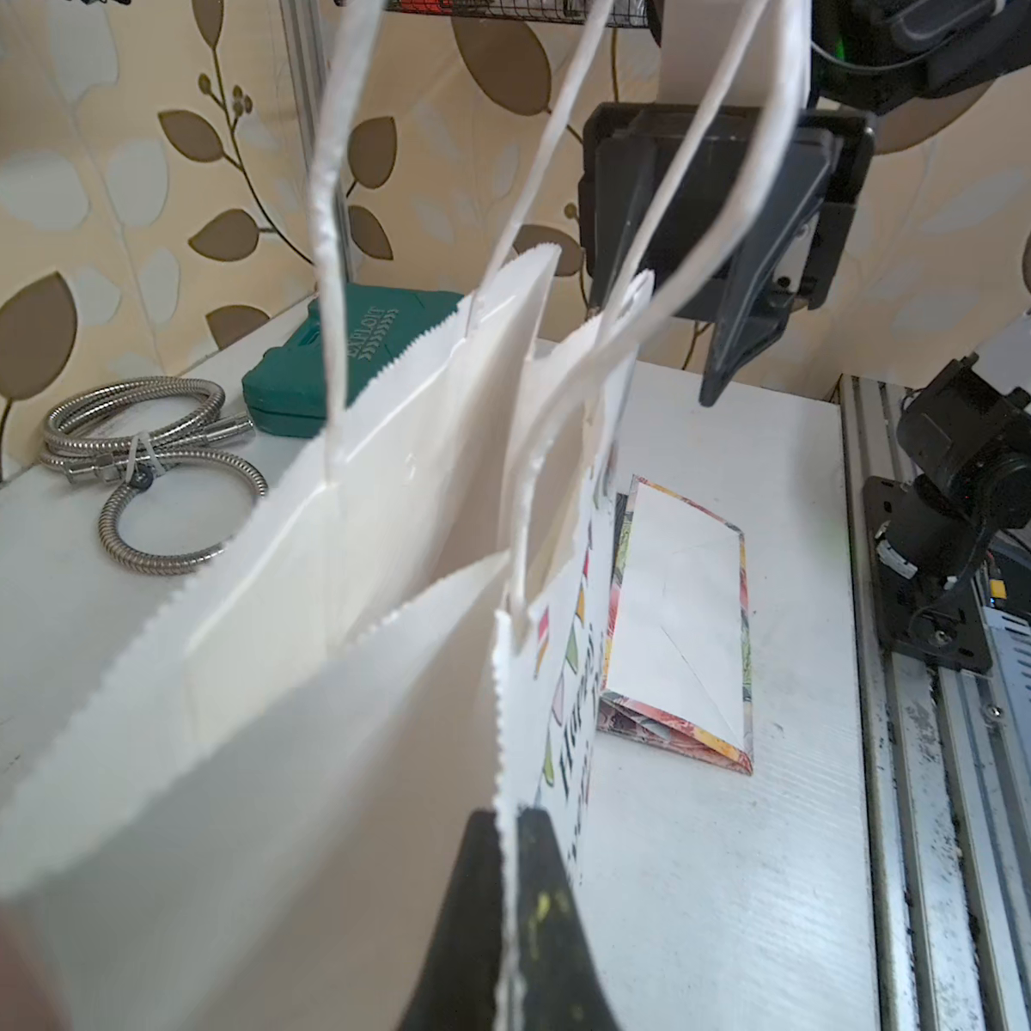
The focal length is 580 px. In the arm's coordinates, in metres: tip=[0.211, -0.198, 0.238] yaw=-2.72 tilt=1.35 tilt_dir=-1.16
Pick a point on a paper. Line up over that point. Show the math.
Paper: at (675, 703)
Spot straight below the gripper: below the image
Gap right in the image ~ 0.110 m
Gap up in the image ~ 0.173 m
Image right, in the arm's axes = (cos(yaw), sin(yaw)) = (cos(-2.72), sin(-2.72)) = (-0.912, -0.409)
Image up, in the arm's axes = (-sin(yaw), cos(yaw)) = (0.409, -0.912)
Move = gap right * image right + gap up * image up = 0.110 * (-0.912, -0.409) + 0.173 * (0.409, -0.912) = (-0.030, -0.203) m
Target = tip + move = (0.211, -0.198) + (-0.030, -0.203) = (0.181, -0.401) m
Distance to move = sqrt((-0.030)**2 + (-0.203)**2) = 0.205 m
Already lined up (within 0.02 m)? 0.205 >= 0.02, so no
